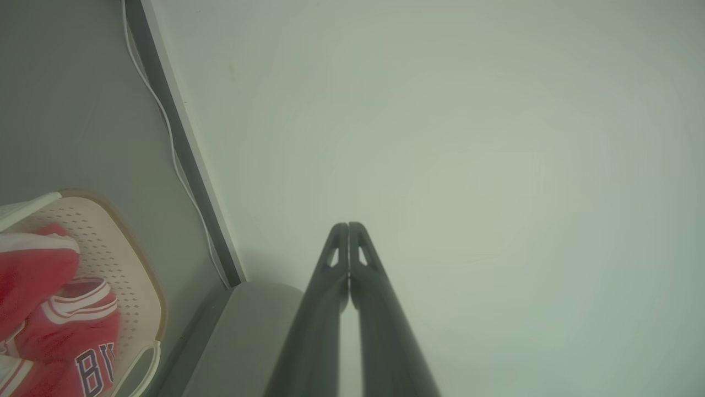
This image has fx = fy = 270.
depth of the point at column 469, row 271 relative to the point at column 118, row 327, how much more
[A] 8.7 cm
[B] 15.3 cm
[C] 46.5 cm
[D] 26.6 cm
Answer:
C
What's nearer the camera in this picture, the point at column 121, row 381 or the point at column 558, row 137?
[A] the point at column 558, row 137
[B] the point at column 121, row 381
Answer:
B
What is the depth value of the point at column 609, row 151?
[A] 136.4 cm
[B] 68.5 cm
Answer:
B
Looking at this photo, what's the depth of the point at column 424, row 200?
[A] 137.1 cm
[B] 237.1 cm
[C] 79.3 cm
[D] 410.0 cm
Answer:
C
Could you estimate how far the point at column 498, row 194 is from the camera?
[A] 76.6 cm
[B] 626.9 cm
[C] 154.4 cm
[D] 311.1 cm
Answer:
A
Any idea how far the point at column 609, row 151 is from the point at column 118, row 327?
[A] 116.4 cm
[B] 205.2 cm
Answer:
A
